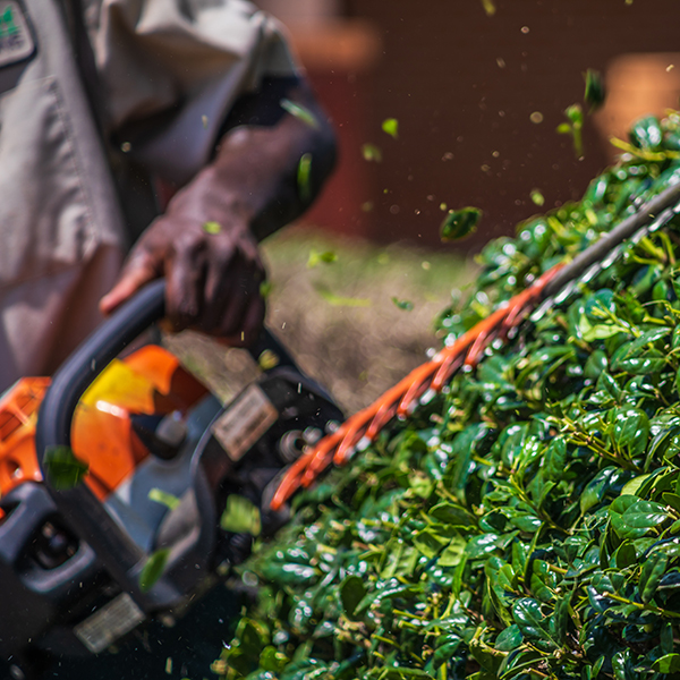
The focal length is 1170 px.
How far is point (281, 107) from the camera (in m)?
1.096
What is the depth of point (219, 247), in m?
0.927
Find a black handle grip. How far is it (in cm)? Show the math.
Position in the image: (60, 434)
Opposite edges: (105, 568), (128, 300)
Size in the image = sqrt((128 - 105)**2 + (568 - 300)**2) = 269 px
Actual size ~ 18.4 cm
Distance from the camera = focal length * actual size / size in the image = 1170 * 18.4 / 269 = 80.0 cm
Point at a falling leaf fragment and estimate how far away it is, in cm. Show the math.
Position in the image: (305, 178)
Opposite edges: (304, 202), (305, 153)
Size in the image = sqrt((305 - 304)**2 + (202 - 153)**2) = 49 px
Actual size ~ 4.4 cm
Distance from the camera = focal length * actual size / size in the image = 1170 * 4.4 / 49 = 105.1 cm
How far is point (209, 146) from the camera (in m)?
1.096
